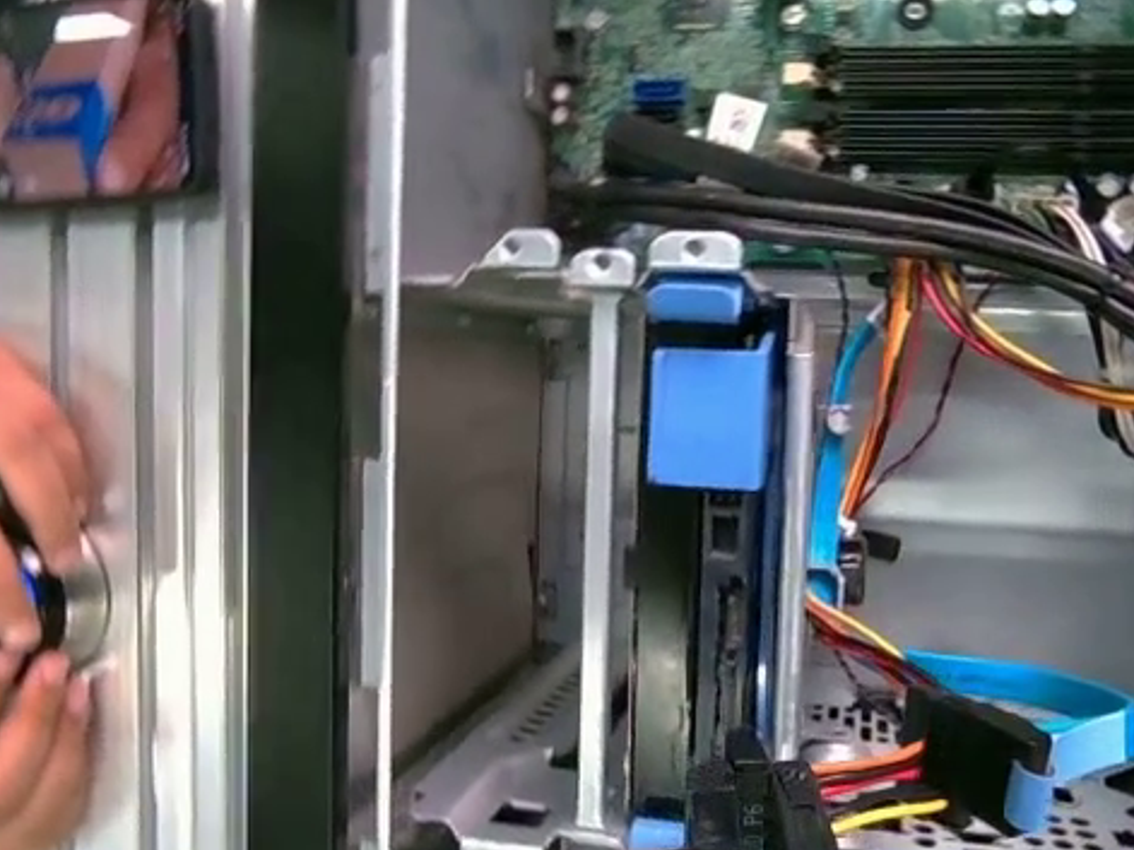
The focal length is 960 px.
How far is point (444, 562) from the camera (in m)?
0.261
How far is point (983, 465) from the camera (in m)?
0.327
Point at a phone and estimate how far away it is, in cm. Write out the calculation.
Position in the image: (78, 99)
Edges: (62, 0), (76, 202)
Span in pixels = √((76 − 62)² + (202 − 0)²) = 202 px
Real span ≈ 7.8 cm
Distance = focal length × real span / span in pixels = 960 × 7.8 / 202 = 37.1 cm
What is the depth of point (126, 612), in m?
0.389
